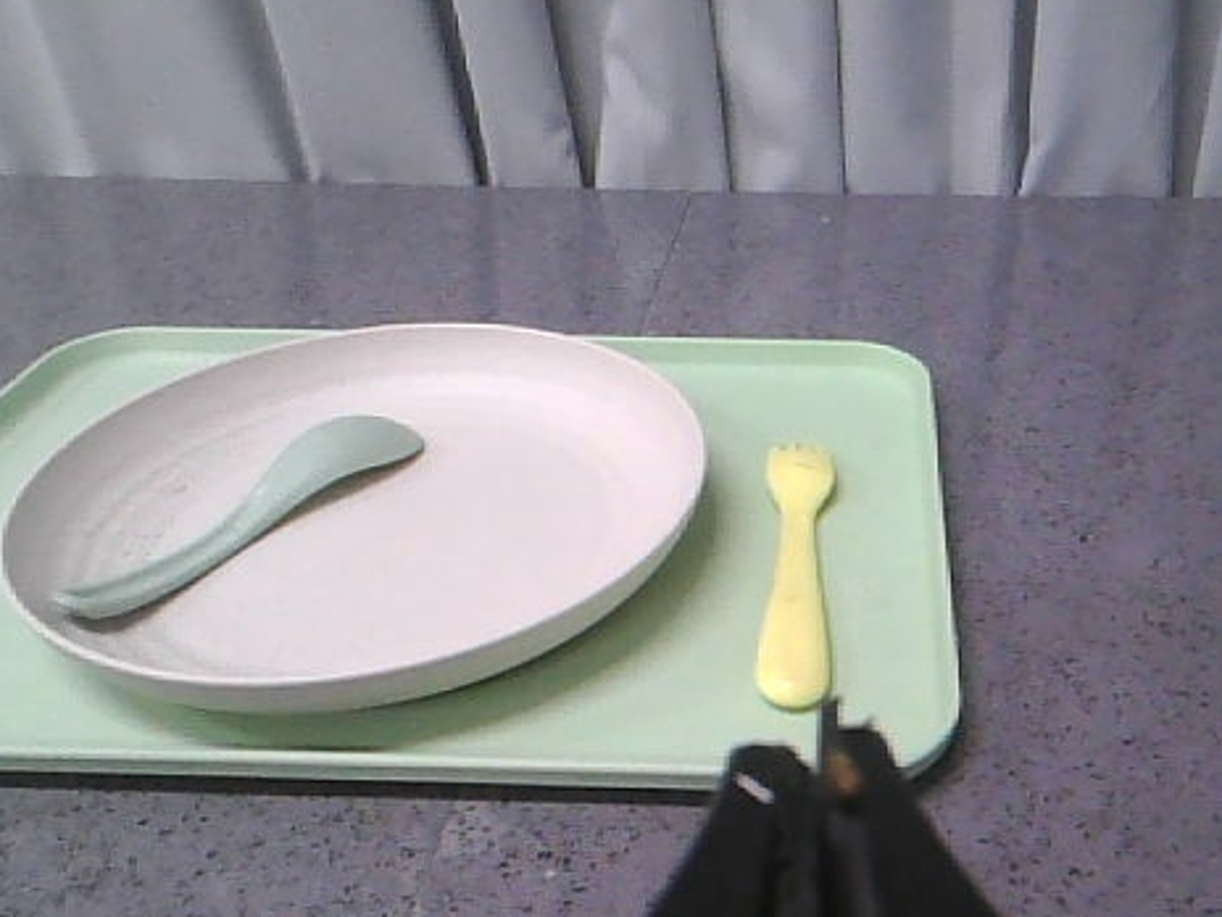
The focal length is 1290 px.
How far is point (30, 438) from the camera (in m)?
0.508
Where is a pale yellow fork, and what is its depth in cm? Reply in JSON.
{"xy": [796, 578], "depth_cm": 42.6}
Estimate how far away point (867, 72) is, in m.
0.736
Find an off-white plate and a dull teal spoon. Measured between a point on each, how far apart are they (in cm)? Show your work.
Off-white plate: pixel (351, 501), depth ≈ 46.3 cm
Dull teal spoon: pixel (246, 517), depth ≈ 44.4 cm
Gap across the image ≈ 3.0 cm
Depth gap = 46.3 - 44.4 = 1.9 cm
Total distance = sqrt(gap across the image^2 + depth gap^2) = sqrt(3.0^2 + 1.9^2) = 3.6 cm
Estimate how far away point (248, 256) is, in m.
0.672
